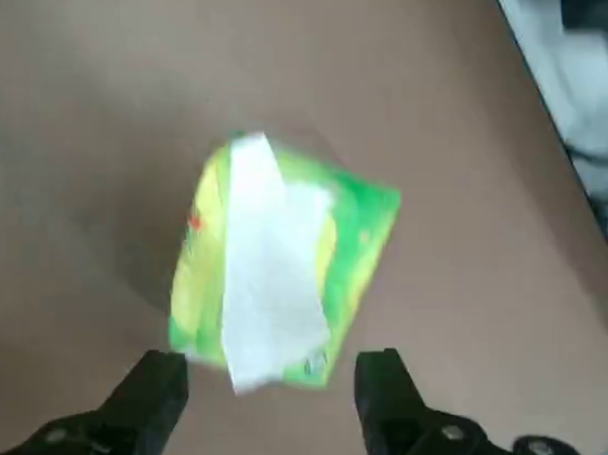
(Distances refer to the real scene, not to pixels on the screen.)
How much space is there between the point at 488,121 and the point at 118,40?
0.841ft

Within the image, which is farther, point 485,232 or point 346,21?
point 485,232

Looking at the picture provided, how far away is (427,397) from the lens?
14.21 inches

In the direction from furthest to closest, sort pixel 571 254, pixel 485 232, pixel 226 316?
pixel 571 254 > pixel 485 232 > pixel 226 316

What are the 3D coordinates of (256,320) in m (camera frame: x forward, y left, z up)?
(0.227, 0.026, -0.051)

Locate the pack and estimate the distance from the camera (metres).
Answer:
(275, 257), 0.227 metres

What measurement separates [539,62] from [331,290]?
24.7cm

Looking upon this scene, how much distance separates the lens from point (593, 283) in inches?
15.24

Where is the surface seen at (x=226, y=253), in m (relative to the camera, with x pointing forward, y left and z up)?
(0.226, 0.042, -0.014)

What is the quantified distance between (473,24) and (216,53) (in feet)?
0.589

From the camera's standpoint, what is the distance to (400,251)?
31.8cm

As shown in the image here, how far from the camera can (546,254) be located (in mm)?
362

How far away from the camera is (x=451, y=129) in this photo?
0.306m

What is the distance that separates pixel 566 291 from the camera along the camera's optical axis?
0.379 m

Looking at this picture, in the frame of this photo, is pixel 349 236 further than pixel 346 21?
No

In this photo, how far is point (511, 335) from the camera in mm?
373

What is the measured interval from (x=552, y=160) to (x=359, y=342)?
0.704ft

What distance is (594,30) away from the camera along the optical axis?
0.292 metres

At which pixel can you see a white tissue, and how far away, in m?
[264, 279], 0.226 m
